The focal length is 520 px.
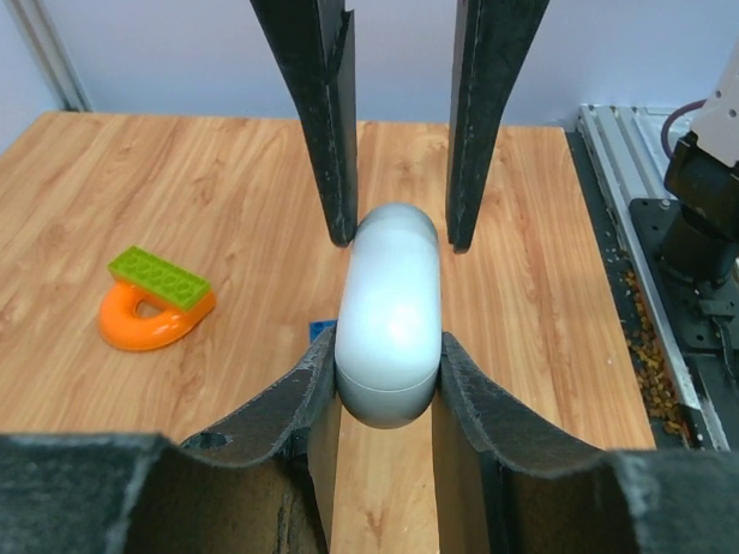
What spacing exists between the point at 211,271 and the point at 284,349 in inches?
4.90

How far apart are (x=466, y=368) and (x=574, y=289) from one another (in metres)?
0.405

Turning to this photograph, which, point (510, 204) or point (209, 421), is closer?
point (209, 421)

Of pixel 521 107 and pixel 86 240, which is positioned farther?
pixel 521 107

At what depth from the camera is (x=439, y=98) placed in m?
0.712

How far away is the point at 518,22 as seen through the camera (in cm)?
10.2

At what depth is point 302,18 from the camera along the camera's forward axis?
105mm

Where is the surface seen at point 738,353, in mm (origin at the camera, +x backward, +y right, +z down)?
(-417, 310, 64)

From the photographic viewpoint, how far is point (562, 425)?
38.9 centimetres

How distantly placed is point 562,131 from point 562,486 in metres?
0.695

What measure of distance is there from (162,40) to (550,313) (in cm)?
60.7

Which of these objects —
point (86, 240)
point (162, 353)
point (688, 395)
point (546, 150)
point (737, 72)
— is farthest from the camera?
point (546, 150)

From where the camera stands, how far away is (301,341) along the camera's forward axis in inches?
17.78

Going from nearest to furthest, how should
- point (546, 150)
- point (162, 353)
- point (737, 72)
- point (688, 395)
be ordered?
point (737, 72), point (688, 395), point (162, 353), point (546, 150)

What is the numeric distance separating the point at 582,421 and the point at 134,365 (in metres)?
0.365

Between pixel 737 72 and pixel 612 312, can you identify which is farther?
pixel 612 312

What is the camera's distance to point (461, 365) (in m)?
0.114

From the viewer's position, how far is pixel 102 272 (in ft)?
1.691

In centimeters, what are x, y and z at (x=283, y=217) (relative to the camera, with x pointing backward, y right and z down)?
(-56.4, -9.2, -6.4)

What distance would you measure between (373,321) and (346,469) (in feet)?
0.965

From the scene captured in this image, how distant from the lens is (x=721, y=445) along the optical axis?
37.3cm

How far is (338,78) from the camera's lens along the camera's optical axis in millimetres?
118

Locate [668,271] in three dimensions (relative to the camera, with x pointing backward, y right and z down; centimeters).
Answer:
(-47.4, 28.2, -0.5)
